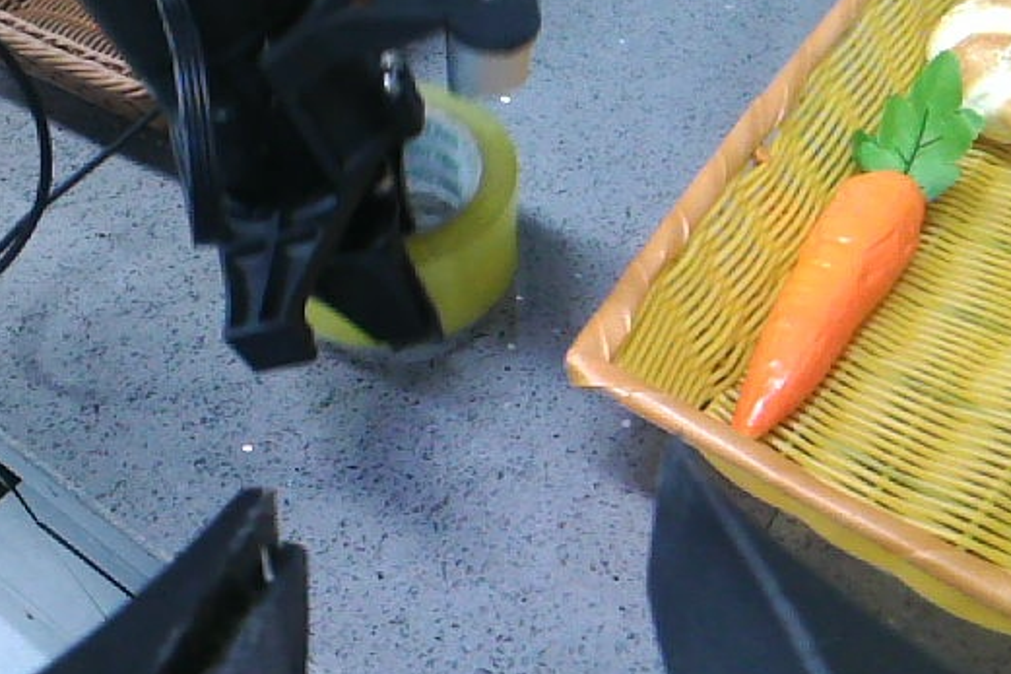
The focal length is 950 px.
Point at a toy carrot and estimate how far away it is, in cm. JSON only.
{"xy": [860, 243], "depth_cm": 37.2}
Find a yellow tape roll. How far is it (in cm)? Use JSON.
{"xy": [460, 164], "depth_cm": 37.1}
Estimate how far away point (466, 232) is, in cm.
35.7
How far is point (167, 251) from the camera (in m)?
0.443
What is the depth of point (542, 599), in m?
0.323
